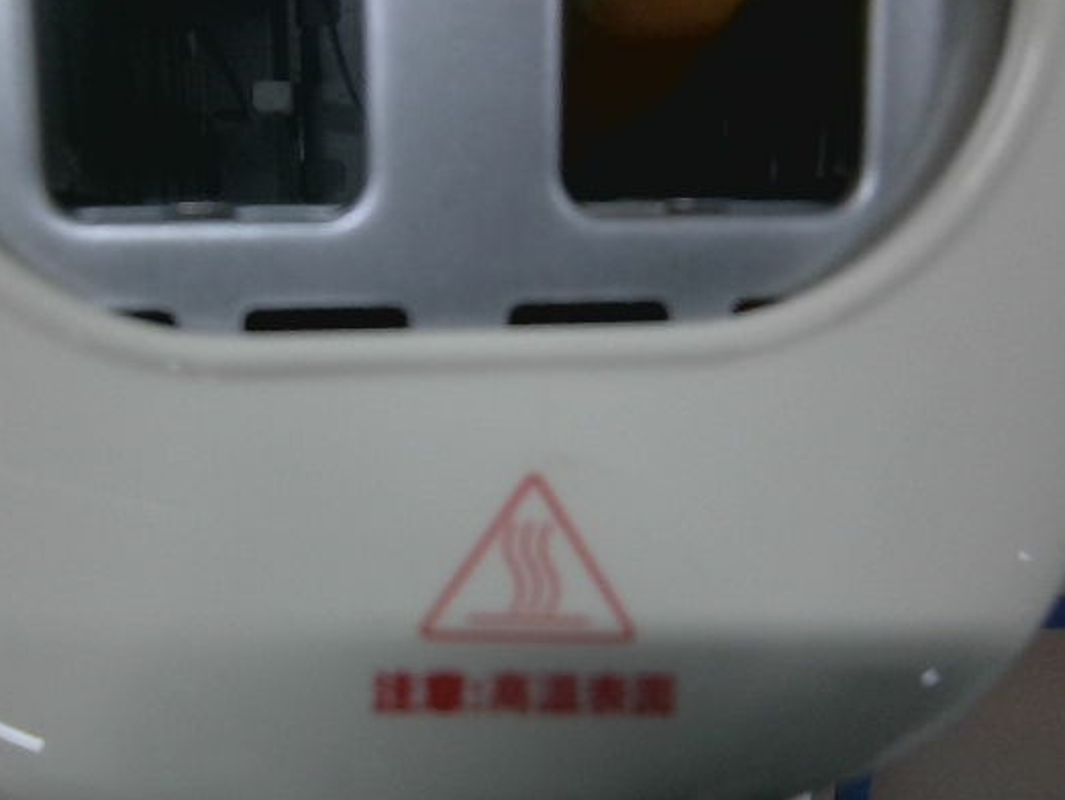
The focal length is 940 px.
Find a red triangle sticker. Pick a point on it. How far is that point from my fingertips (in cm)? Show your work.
Where the fingertips would meet: at (512, 746), depth ≈ 16.0 cm
Red triangle sticker: at (529, 586), depth ≈ 7.9 cm
Forward = object depth - fingertip depth = 7.9 - 16.0 = -8.1 cm
Right of the fingertips ≈ -0.4 cm
Down from the fingertips ≈ -4.4 cm
Distance = √(forward² + right² + down²) = √((-8.1)² + (-0.4)² + (-4.4)²) = 9.2 cm
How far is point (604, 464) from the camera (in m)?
0.08
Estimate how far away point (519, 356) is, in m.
0.08
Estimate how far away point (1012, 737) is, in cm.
25.5
